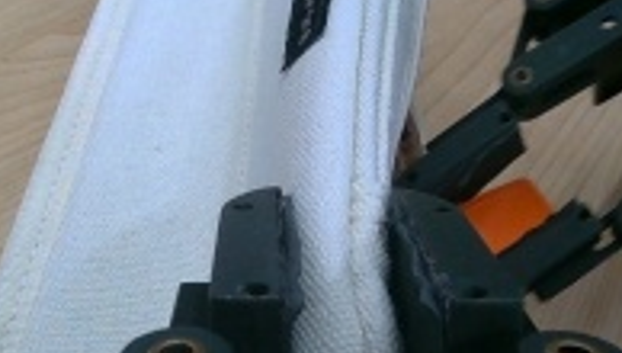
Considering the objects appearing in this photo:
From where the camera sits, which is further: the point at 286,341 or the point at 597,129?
the point at 597,129

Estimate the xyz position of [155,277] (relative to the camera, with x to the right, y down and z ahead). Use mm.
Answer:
(-40, 26, 176)

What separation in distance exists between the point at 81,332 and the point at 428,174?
9.6 centimetres

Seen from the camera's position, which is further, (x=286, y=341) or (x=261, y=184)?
(x=261, y=184)

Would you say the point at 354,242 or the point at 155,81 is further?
the point at 155,81

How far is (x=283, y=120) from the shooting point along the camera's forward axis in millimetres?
146

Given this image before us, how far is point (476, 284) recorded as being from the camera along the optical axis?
0.275ft

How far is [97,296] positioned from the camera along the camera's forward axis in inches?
6.71

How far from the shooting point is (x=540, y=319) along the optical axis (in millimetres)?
225

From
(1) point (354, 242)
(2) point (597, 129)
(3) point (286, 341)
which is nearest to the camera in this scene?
(3) point (286, 341)

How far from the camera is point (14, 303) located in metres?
0.167

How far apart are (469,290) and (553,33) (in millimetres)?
122

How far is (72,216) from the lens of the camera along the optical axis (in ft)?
0.604

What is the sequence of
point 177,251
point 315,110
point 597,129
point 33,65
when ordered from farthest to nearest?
1. point 597,129
2. point 33,65
3. point 177,251
4. point 315,110

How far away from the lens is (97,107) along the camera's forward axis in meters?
0.208

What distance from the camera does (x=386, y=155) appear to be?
0.412 feet

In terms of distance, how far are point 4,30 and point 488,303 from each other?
0.211m

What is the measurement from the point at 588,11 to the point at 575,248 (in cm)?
6.3

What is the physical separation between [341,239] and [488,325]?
0.032 m

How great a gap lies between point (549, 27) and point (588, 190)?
0.110m

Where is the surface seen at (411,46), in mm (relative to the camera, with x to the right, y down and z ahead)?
(22, -29, 161)

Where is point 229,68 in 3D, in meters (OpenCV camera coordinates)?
(-0.026, -0.033, 0.222)

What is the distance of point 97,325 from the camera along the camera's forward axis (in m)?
0.166
